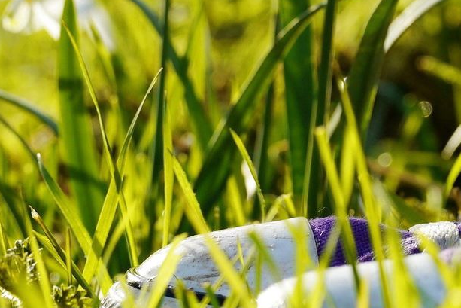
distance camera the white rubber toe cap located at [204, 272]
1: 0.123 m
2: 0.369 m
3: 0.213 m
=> 2: 0.369 m
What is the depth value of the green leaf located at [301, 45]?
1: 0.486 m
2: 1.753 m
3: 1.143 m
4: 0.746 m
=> 1: 0.486 m
